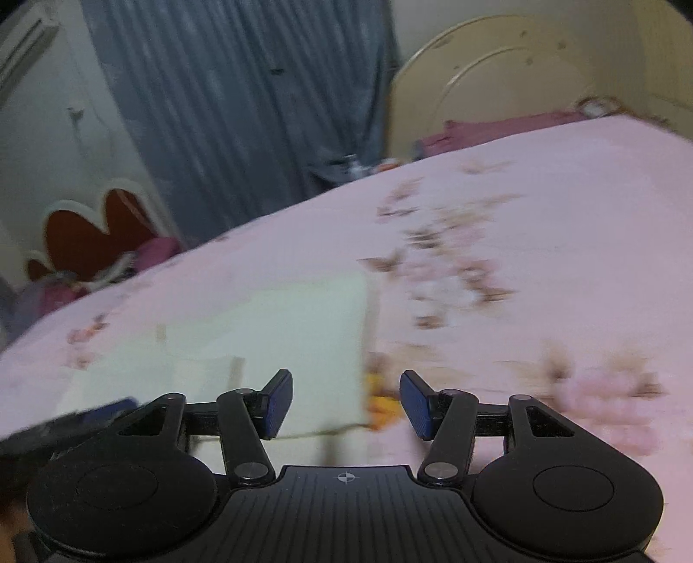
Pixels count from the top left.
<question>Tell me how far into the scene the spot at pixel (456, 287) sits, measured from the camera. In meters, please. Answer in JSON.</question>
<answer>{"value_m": 0.286}</answer>
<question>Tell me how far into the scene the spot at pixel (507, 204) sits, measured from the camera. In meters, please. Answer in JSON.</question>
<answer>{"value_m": 0.353}</answer>
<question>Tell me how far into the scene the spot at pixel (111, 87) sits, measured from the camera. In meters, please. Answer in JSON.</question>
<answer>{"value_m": 1.008}</answer>
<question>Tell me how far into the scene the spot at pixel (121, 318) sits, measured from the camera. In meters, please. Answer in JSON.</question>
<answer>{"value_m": 0.448}</answer>
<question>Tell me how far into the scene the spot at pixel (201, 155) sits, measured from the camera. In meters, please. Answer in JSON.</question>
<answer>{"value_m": 1.330}</answer>
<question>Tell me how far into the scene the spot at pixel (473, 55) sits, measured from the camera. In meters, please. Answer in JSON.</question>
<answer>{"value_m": 1.144}</answer>
